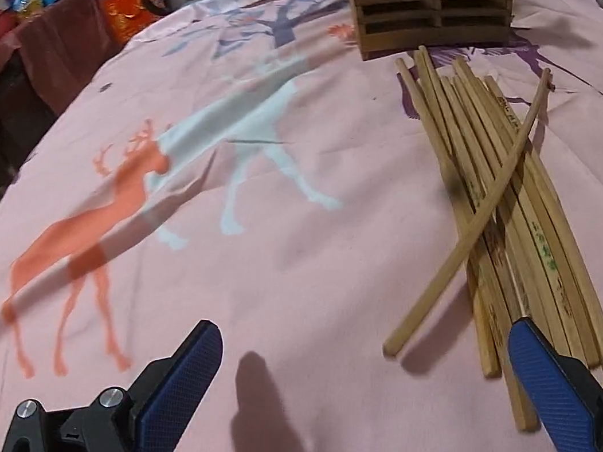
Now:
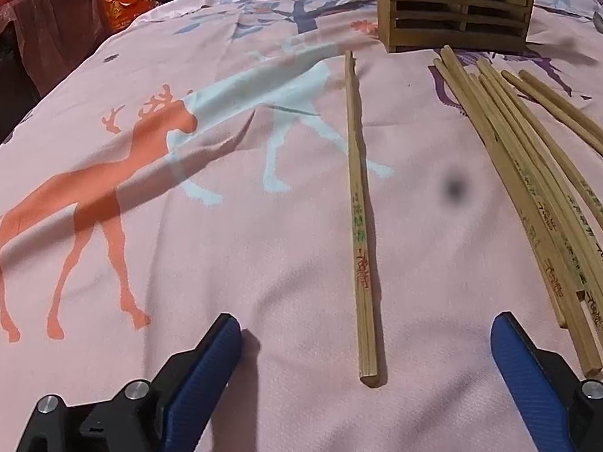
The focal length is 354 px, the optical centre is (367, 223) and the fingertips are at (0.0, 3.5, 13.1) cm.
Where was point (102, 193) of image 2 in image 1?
[89, 246]
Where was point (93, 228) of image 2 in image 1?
[85, 276]
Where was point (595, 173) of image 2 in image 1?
[570, 180]
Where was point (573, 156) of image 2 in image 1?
[547, 162]
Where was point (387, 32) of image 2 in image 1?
[358, 38]
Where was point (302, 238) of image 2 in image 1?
[251, 280]
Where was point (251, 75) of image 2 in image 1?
[220, 105]
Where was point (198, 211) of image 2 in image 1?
[167, 256]
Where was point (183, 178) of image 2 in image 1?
[158, 224]
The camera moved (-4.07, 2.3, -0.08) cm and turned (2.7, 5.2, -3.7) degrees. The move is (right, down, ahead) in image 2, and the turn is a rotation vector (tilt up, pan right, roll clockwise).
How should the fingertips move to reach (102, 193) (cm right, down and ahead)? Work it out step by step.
Match in image 1: (89, 246)
Lens distortion: too large to triangulate
Estimated depth ≈ 15.2 cm
Right of the camera ≈ -14.4 cm
Down from the camera ≈ -1.6 cm
Offset = (right, down, depth) - fingertips = (-14.4, -1.6, 15.2) - (0.0, 3.5, 13.1) = (-14.4, -5.1, 2.1) cm
Between the fingers? no
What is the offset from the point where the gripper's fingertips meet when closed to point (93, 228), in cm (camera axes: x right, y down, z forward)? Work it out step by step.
Match in image 1: (85, 276)
Lens distortion: too large to triangulate
Estimated depth ≈ 14.4 cm
Right of the camera ≈ -14.4 cm
Down from the camera ≈ 0.3 cm
Offset = (right, down, depth) - fingertips = (-14.4, 0.3, 14.4) - (0.0, 3.5, 13.1) = (-14.4, -3.2, 1.3) cm
Between the fingers? no
